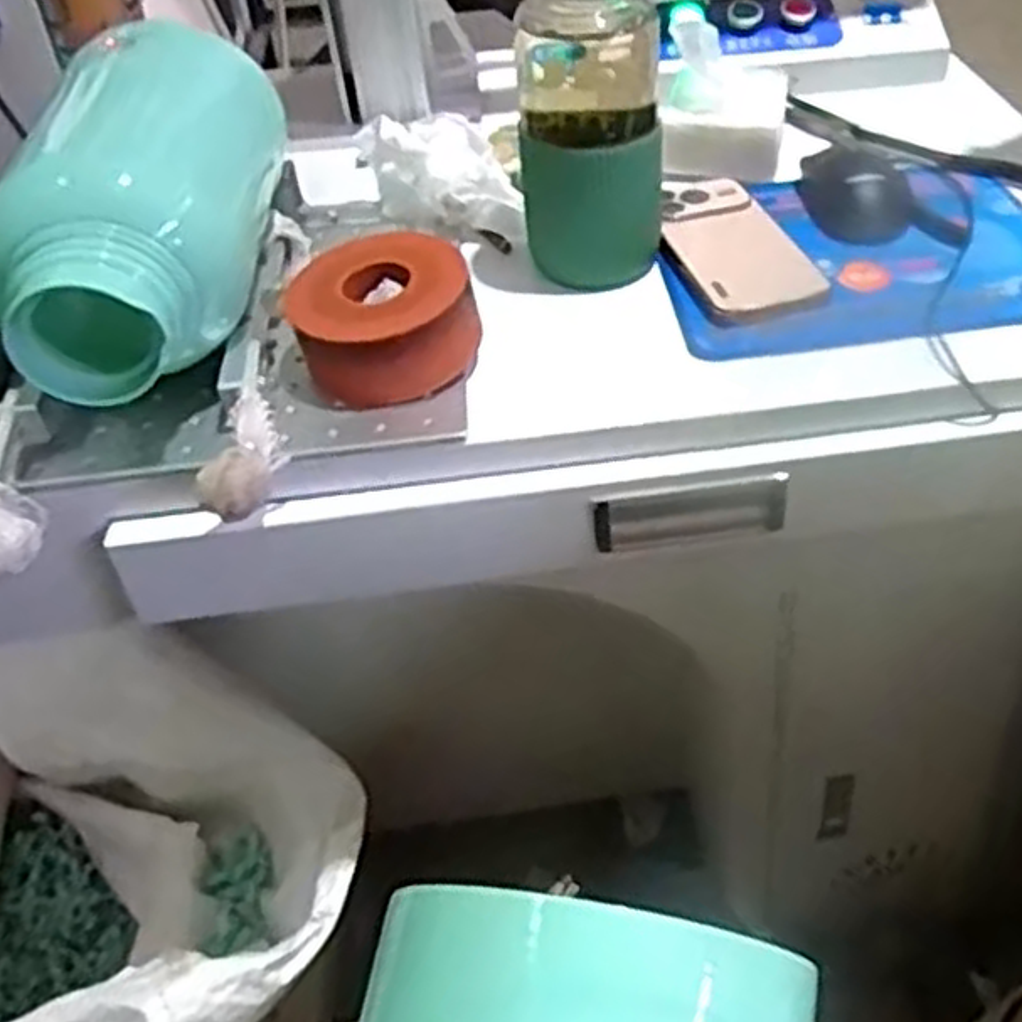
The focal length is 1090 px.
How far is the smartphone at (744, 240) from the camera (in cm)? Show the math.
Edge pixels: (665, 181), (785, 311)
Real span parallel to the image plane ≈ 11.5 cm
Span in pixels = sqrt((785 - 665)^2 + (311 - 181)^2) = 177 px
Distance from the camera = focal length * real span / span in pixels = 1090 * 11.5 / 177 = 70.8 cm
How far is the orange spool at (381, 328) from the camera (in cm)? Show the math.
Edge pixels: (284, 319), (481, 319)
Real span parallel to the image plane ≈ 11.1 cm
Span in pixels = 481 - 284 = 197 px
Distance from the camera = focal length * real span / span in pixels = 1090 * 11.1 / 197 = 61.4 cm
